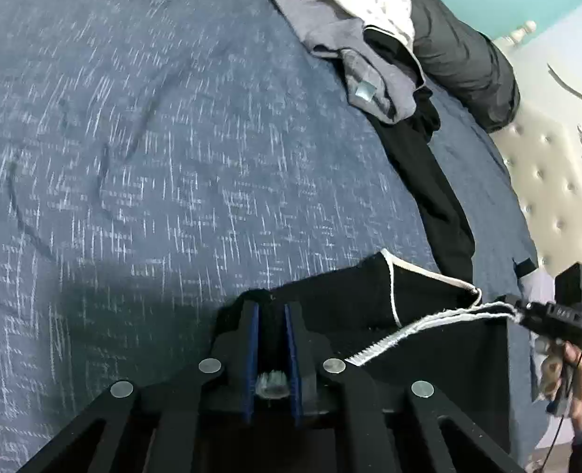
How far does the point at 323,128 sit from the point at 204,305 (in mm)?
219

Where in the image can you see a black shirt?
(433,325)

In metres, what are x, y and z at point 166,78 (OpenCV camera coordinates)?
(-0.096, -0.125, 0.191)

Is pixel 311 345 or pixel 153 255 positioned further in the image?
pixel 153 255

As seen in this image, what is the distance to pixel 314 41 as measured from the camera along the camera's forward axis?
0.354m

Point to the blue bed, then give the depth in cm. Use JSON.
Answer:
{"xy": [91, 156], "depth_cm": 13.9}

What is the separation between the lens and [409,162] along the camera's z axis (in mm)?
359

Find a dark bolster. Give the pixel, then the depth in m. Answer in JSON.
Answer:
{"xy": [466, 53], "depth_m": 0.692}

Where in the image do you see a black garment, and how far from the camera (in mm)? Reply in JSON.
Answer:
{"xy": [433, 184], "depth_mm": 373}

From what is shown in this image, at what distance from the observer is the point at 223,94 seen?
0.220 m

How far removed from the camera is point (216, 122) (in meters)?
0.206

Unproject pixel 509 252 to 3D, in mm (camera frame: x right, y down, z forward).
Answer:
(572, 45, 606)

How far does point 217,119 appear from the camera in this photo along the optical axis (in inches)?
8.16

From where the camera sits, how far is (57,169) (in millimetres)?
124

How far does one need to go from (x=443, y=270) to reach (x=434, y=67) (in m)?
0.733

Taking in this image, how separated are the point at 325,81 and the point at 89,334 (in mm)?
368

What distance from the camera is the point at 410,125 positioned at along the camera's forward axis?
16.37 inches

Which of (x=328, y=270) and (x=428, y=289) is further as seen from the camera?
(x=428, y=289)

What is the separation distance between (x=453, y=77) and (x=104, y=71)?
0.972 metres

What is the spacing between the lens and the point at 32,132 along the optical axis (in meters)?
0.116

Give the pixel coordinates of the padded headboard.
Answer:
(565, 175)

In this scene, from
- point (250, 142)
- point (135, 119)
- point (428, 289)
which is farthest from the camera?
point (428, 289)
